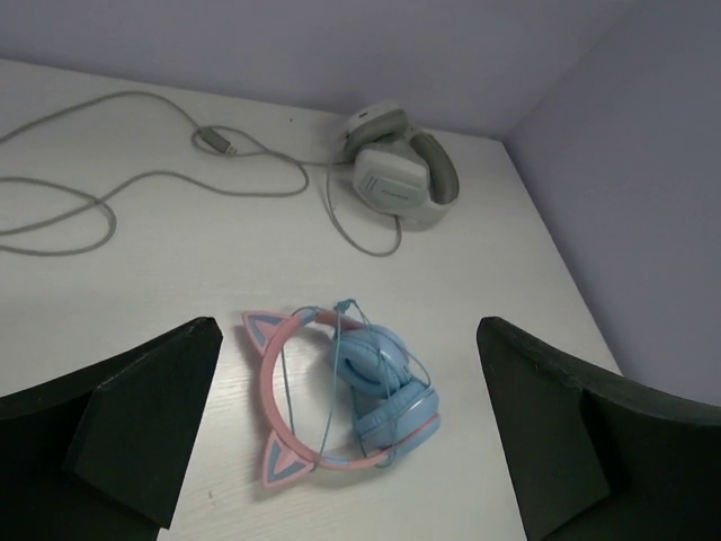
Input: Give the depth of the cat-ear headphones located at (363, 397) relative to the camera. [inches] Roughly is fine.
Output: 20
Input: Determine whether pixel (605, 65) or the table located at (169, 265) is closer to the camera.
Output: table located at (169, 265)
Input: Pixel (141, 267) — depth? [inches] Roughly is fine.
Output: 18
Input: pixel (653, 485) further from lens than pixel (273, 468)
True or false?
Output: False
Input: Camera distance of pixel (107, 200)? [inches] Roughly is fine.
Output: 19
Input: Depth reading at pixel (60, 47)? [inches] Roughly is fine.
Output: 20
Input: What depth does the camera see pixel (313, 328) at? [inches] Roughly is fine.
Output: 20
